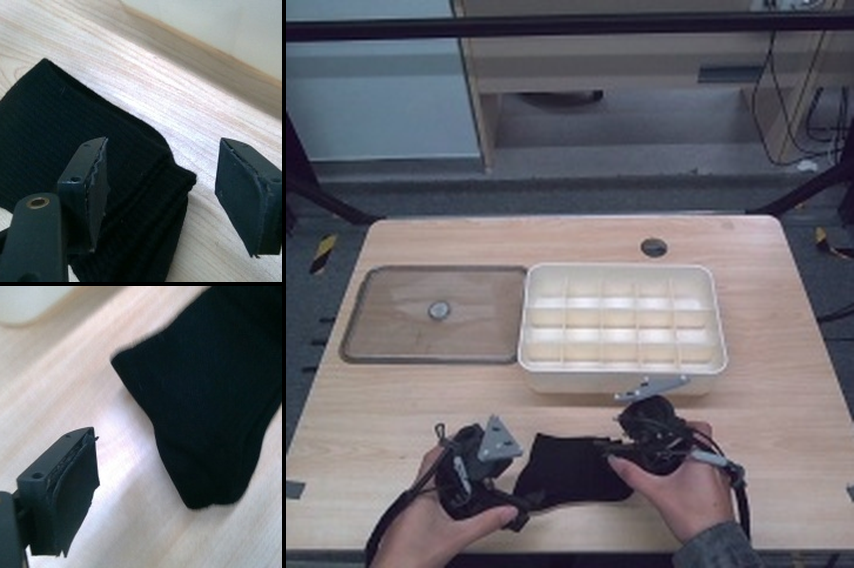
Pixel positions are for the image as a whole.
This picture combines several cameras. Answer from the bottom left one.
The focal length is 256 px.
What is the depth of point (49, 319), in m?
0.18
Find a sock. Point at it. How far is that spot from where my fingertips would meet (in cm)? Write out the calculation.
Where the fingertips would meet: pixel (185, 443), depth ~ 11.4 cm
Sock: pixel (232, 386), depth ~ 16.3 cm
Forward = object depth - fingertip depth = 16.3 - 11.4 = 4.9 cm
Right of the fingertips ~ 3.4 cm
Down from the fingertips ~ -3.3 cm
Total distance = sqrt(forward**2 + right**2 + down**2) = sqrt(4.9**2 + 3.4**2 + (-3.3)**2) = 6.8 cm
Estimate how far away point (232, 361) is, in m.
0.17
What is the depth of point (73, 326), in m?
0.18
